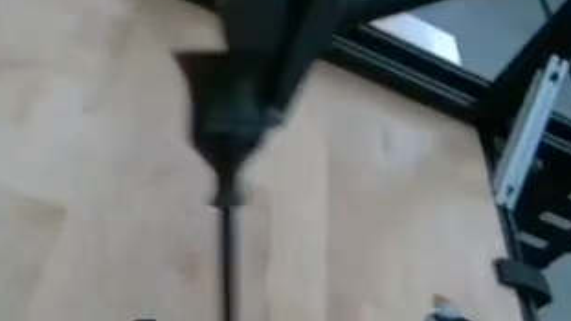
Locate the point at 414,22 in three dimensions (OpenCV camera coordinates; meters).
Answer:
(0.155, -0.166, 0.769)

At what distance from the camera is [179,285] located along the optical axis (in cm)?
37.0

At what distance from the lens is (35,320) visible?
1.020ft

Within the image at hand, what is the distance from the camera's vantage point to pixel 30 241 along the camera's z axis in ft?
1.121

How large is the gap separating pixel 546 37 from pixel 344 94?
7.95 inches

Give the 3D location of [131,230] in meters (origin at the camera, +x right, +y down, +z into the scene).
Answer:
(-0.101, 0.046, 0.381)

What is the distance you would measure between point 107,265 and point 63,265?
0.027 metres

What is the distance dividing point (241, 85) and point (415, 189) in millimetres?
408

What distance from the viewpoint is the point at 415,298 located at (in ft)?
1.510

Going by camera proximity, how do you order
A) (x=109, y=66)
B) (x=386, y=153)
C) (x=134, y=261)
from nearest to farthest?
(x=134, y=261)
(x=109, y=66)
(x=386, y=153)

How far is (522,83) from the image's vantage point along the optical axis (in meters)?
0.645

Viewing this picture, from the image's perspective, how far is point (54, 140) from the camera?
1.319ft

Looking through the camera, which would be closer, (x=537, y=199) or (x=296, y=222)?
(x=296, y=222)

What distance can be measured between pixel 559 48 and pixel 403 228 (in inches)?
10.17

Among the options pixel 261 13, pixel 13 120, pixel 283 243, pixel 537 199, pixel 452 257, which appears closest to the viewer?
pixel 261 13

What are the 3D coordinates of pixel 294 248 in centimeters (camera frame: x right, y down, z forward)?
(0.6, 6.6, 43.8)

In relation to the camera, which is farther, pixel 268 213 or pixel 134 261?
pixel 268 213

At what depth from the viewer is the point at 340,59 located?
636 millimetres

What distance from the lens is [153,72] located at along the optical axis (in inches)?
19.56

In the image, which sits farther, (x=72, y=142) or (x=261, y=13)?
(x=72, y=142)

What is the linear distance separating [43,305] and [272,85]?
22.1 centimetres

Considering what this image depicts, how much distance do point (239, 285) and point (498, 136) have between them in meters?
0.395

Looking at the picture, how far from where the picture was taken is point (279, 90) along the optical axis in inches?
6.88
